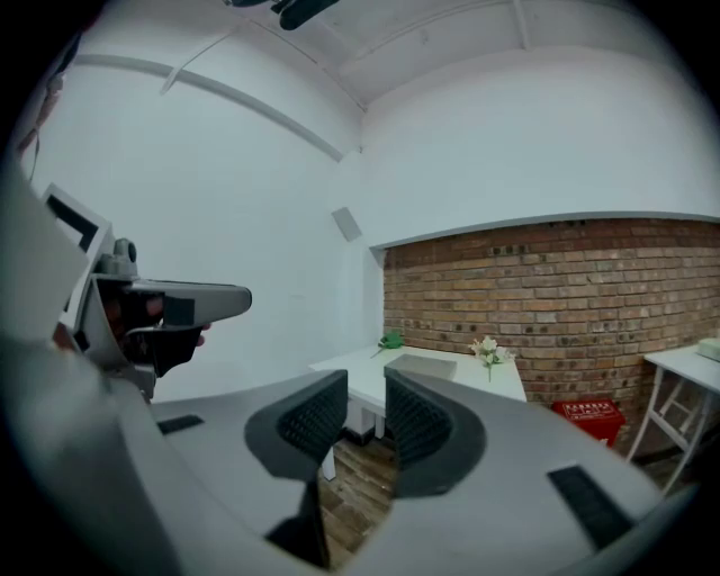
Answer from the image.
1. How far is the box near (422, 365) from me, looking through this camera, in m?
It's roughly 0.599 metres from the lens.
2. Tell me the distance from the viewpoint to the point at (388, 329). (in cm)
That's 114.7 centimetres.
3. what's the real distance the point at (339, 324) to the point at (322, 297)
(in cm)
Estimated: 22.2 centimetres.
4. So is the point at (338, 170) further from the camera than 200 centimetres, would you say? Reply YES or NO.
NO
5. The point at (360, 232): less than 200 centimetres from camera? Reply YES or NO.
YES
